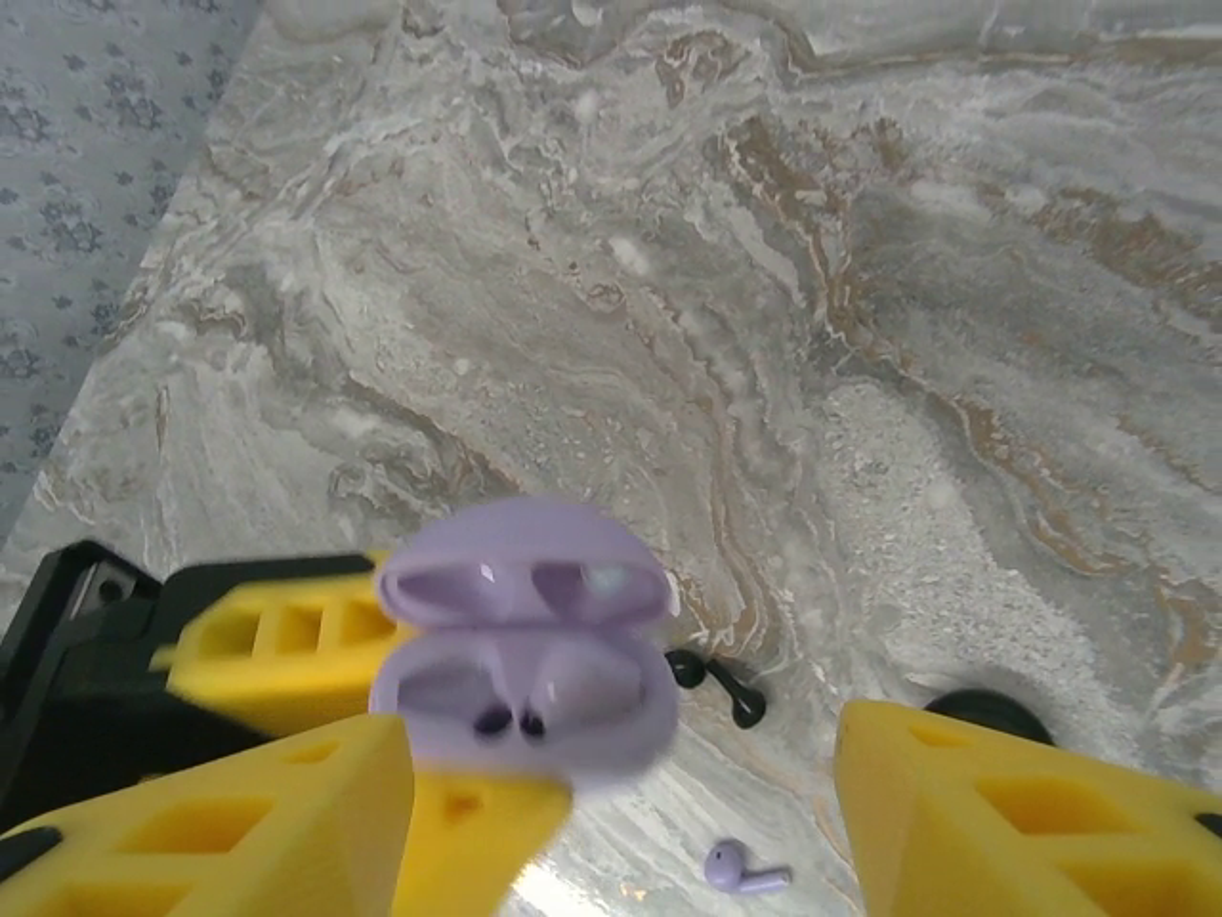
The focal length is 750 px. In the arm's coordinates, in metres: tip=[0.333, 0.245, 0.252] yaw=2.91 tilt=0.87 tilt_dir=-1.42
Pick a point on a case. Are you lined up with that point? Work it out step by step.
Case: at (526, 660)
Spot straight below the gripper: (684, 737)
Error right in the image ≈ -0.021 m
Error up in the image ≈ 0.011 m
Image right, in the arm's axes = (cos(yaw), sin(yaw)) = (cos(2.91), sin(2.91)) = (-0.973, 0.230)
Image up, in the arm's axes = (-sin(yaw), cos(yaw)) = (-0.230, -0.973)
Move = error right × image right + error up × image up = -0.021 × (-0.973, 0.230) + 0.011 × (-0.230, -0.973) = (0.018, -0.016) m
Goal = tip + move = (0.333, 0.245) + (0.018, -0.016) = (0.351, 0.229) m
Length of the move = √(0.018² + (-0.016)²) = 0.024 m
Lined up (within 0.02 m)? 0.024 ≥ 0.02, so no
